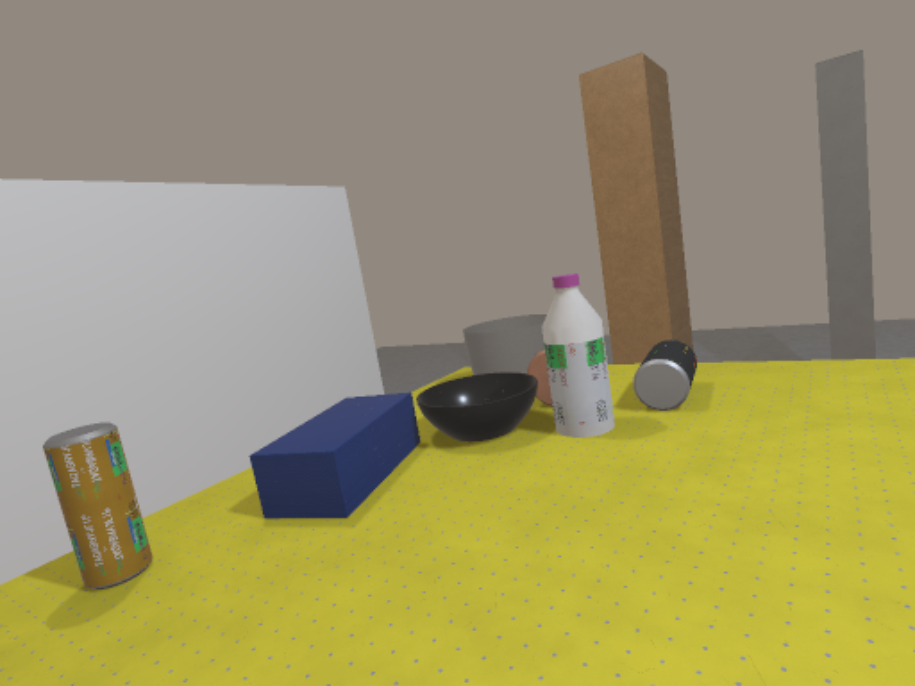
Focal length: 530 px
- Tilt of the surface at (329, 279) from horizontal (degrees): 90°
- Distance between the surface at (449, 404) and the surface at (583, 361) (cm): 22.3 centimeters
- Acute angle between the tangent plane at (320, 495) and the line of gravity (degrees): 0°
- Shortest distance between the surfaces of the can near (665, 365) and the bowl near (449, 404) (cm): 11.9 centimeters
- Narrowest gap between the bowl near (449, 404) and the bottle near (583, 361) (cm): 1.9 centimeters
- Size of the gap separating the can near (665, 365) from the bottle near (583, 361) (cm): 4.3 centimeters
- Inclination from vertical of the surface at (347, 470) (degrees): 1°
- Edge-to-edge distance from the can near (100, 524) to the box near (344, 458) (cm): 9.9 centimeters
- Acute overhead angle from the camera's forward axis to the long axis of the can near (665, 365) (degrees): 29°
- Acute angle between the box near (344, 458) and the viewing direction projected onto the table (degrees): 19°
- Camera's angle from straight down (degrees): 81°
